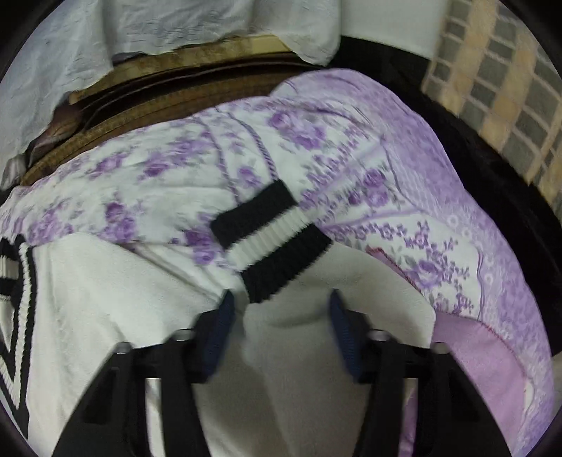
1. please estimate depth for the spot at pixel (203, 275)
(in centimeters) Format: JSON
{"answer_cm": 12.6}
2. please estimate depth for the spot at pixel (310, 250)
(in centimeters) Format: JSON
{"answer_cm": 14.1}
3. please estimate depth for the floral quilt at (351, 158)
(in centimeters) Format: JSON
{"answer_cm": 17.3}
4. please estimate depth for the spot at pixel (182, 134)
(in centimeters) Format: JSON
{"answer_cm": 18.0}
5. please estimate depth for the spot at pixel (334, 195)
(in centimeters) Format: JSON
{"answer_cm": 16.6}
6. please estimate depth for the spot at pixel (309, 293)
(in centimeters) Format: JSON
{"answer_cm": 12.3}
